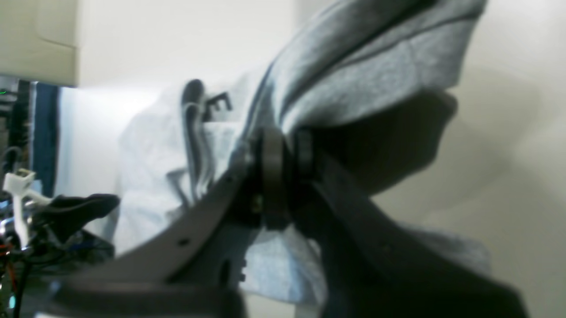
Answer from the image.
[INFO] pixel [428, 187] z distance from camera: 5.2 in
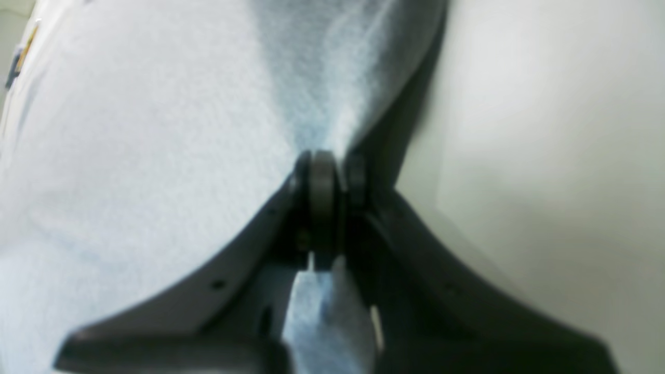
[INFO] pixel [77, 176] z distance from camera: 10.4 in
